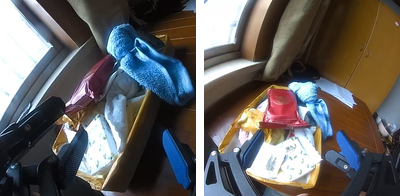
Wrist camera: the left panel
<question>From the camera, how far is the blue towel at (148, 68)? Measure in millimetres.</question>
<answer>~185 mm.</answer>
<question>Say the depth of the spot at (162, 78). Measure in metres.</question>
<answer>~0.172 m.</answer>
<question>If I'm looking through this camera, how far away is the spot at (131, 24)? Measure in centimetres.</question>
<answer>~46.2 cm.</answer>
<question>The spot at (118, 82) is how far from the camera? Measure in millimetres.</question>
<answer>~207 mm.</answer>
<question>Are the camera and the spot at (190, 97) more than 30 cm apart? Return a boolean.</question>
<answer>False</answer>
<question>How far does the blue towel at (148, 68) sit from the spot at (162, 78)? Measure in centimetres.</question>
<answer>~2.5 cm.</answer>
